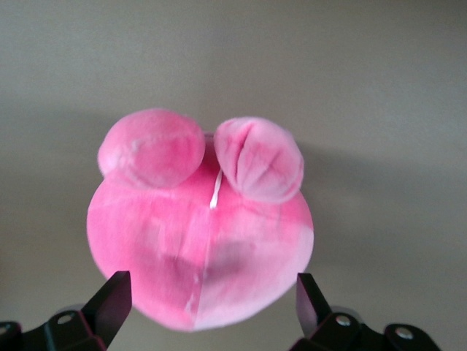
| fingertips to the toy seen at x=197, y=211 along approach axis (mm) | 7 |
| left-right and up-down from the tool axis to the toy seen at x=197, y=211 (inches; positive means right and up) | -0.5, 1.5 |
